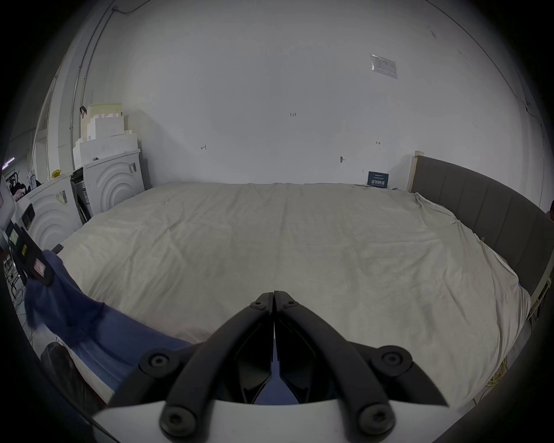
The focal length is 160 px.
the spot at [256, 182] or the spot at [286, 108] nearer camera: spot at [286, 108]
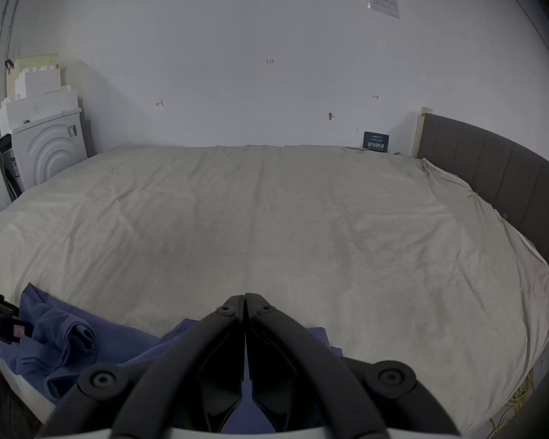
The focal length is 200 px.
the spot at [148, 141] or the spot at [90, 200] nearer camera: spot at [90, 200]
